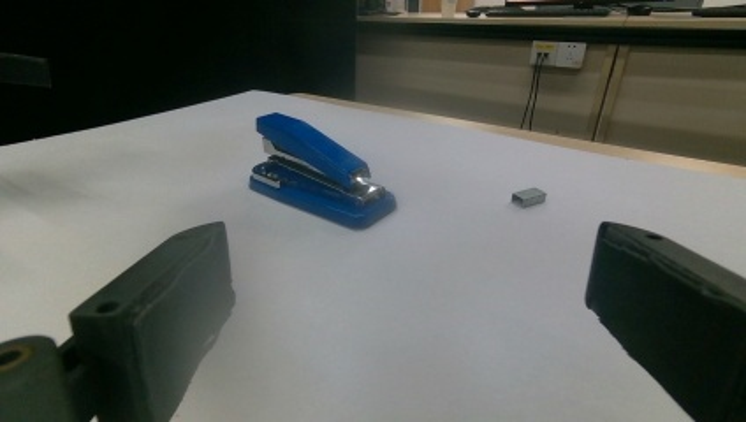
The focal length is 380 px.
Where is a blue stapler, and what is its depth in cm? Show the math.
Pixel: (314, 176)
Edge pixels: (308, 210), (333, 142)
Size in pixels = sqrt((333 - 308)^2 + (210 - 142)^2) = 72 px
Physical size ≈ 5.6 cm
Depth = focal length * physical size / size in pixels = 380 * 5.6 / 72 = 29.6 cm
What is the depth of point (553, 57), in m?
1.330
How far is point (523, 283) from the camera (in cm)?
22.0
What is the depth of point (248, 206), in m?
0.310
